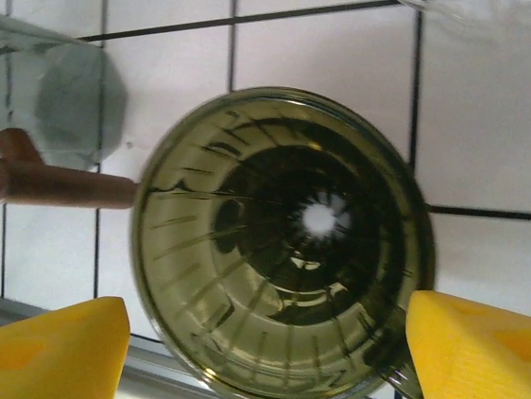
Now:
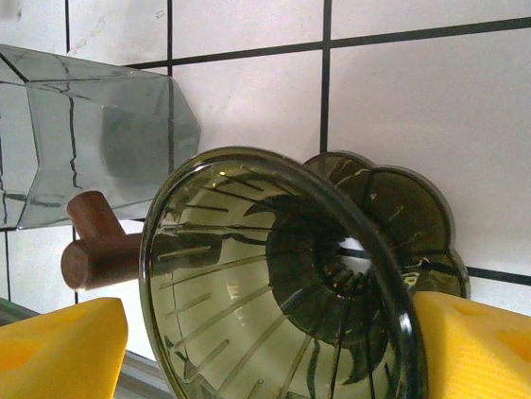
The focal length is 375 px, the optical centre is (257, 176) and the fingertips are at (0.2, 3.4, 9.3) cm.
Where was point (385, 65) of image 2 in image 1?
[280, 39]
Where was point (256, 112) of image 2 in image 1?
[175, 79]
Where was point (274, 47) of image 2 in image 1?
[191, 23]
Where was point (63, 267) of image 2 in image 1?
out of view
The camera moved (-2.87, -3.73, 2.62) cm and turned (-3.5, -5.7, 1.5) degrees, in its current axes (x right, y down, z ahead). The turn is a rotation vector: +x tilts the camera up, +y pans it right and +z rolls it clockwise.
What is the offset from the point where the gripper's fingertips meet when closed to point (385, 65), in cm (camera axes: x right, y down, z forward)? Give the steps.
Match in image 1: (280, 39)
Lens distortion: small
Without the rotation = (280, 39) rotated by (3.5, 5.7, -1.5) degrees = (315, 10)
Parallax in x = 315 − 385 = -70 px
Pixels from centre = 315 − 257 = 58 px
Depth = (focal length × move right − pixels from centre × move ahead) ÷ parallax = (375 × (-2.87) − 58 × 2.62) ÷ (-70) = (-1076.25 − 151.96) ÷ (-70) = -1228.21 ÷ (-70) = 17.5 cm
Right of the camera = (x − centre x) × depth ÷ focal length = (385 − 257) × 17.5 ÷ 375 = 6.0 cm
Down from the camera = (y − centre y) × depth ÷ focal length = (65 − 176) × 17.5 ÷ 375 = -5.2 cm
Offset = (right, down, depth) − fingertips = (6.0, -5.2, 17.5) − (0.2, 3.4, 9.3) = (5.8, -8.6, 8.2) cm
If I closed now, would that point be between the fingertips? no
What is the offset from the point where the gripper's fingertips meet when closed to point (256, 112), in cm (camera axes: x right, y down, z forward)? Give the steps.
Match in image 1: (175, 79)
Lens distortion: small
Without the rotation = (175, 79) rotated by (3.5, 5.7, -1.5) degrees = (210, 58)
Parallax in y = 58 − 112 = -54 px
Pixels from centre = 58 − 176 = -118 px
Depth = (focal length × move down − pixels from centre × move ahead) ÷ parallax = (375 × (-3.73) − (-118) × 2.62) ÷ (-54) = (-1398.75 − (-309.16)) ÷ (-54) = -1089.59 ÷ (-54) = 20.2 cm
Right of the camera = (x − centre x) × depth ÷ focal length = (256 − 257) × 20.2 ÷ 375 = -0.1 cm
Down from the camera = (y − centre y) × depth ÷ focal length = (112 − 176) × 20.2 ÷ 375 = -3.4 cm
Offset = (right, down, depth) − fingertips = (-0.1, -3.4, 20.2) − (0.2, 3.4, 9.3) = (-0.3, -6.8, 10.9) cm
If I closed now, would that point be between the fingertips? no
